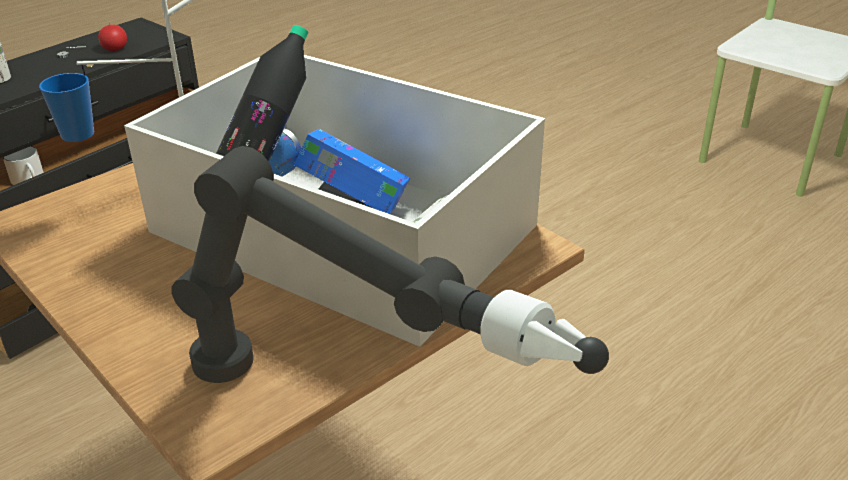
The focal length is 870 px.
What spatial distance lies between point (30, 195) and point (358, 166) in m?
1.171

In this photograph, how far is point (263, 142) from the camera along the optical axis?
4.880 ft

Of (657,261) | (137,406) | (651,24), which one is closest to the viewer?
(137,406)

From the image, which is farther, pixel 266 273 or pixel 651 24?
pixel 651 24

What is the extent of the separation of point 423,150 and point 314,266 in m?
0.393

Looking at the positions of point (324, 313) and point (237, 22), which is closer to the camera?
point (324, 313)

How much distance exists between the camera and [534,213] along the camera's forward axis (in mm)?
1598

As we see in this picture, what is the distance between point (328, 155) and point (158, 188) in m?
0.305

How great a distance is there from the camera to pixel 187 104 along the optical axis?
1.595m

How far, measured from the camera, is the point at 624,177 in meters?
3.282

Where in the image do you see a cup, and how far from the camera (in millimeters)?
(69, 105), 1527 millimeters

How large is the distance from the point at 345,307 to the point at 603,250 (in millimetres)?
1656

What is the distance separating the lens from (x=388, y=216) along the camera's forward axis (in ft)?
4.114

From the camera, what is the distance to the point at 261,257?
1466mm

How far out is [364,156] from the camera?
163.9 centimetres

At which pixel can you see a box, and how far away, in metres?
(351, 171), 1.600 metres

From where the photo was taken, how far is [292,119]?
1.838 metres

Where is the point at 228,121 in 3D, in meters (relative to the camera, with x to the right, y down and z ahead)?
(-0.380, -0.230, 1.701)

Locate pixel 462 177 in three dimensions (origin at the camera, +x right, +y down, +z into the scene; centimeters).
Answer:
(7.3, -11.8, 165.8)
